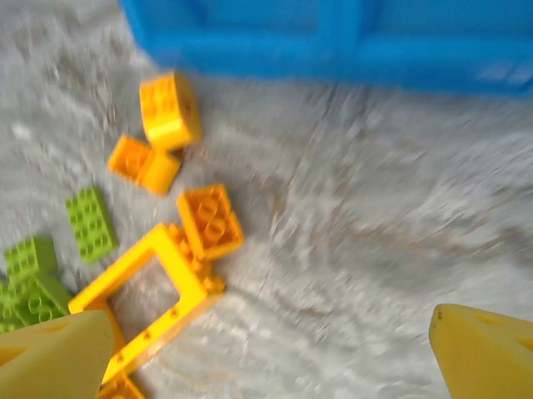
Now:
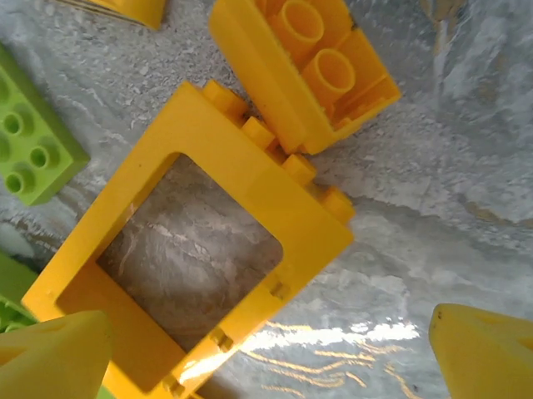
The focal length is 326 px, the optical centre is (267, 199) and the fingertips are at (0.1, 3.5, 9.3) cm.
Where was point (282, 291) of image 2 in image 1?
[175, 315]
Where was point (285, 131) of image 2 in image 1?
[193, 249]
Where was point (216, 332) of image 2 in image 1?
[144, 331]
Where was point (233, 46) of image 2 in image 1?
[181, 215]
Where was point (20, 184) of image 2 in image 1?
[85, 252]
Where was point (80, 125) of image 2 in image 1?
[120, 230]
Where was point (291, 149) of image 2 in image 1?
[195, 256]
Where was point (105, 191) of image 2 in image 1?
[120, 260]
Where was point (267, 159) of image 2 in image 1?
[182, 258]
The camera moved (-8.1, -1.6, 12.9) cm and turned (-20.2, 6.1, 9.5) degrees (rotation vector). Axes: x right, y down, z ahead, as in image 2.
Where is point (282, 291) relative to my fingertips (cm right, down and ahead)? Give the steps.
Match in image 1: (175, 315)
Lens distortion: small
Corrected for the turn = (175, 315) rotated by (20.2, -6.1, -9.5) degrees = (154, 213)
Shift in x = 154 − 282 = -128 px
Pixels from centre = 154 − 267 = -113 px
Depth = (focal length × move right − pixels from centre × move ahead) ÷ shift = (326 × (-8.1) − (-113) × 12.9) ÷ (-128) = (-2640.6 − (-1457.7)) ÷ (-128) = -1182.9 ÷ (-128) = 9.2 cm
Right of the camera = (x − centre x) × depth ÷ focal length = (282 − 267) × 9.2 ÷ 326 = 0.4 cm
Down from the camera = (y − centre y) × depth ÷ focal length = (291 − 199) × 9.2 ÷ 326 = 2.6 cm
Offset = (right, down, depth) − fingertips = (0.4, 2.6, 9.2) − (0.1, 3.5, 9.3) = (0.3, -0.9, -0.1) cm
Would the fingertips close on that exact spot? yes
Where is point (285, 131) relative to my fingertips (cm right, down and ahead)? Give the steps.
Match in image 1: (193, 249)
Lens distortion: small
Corrected for the turn = (193, 249) rotated by (20.2, -6.1, -9.5) degrees = (155, 148)
Shift in x = 155 − 285 = -130 px
Pixels from centre = 155 − 267 = -112 px
Depth = (focal length × move right − pixels from centre × move ahead) ÷ shift = (326 × (-8.1) − (-112) × 12.9) ÷ (-130) = (-2640.6 − (-1444.8)) ÷ (-130) = -1195.8 ÷ (-130) = 9.2 cm
Right of the camera = (x − centre x) × depth ÷ focal length = (285 − 267) × 9.2 ÷ 326 = 0.5 cm
Down from the camera = (y − centre y) × depth ÷ focal length = (131 − 199) × 9.2 ÷ 326 = -1.9 cm
Offset = (right, down, depth) − fingertips = (0.5, -1.9, 9.2) − (0.1, 3.5, 9.3) = (0.4, -5.4, -0.1) cm
Would the fingertips close on that exact spot? no
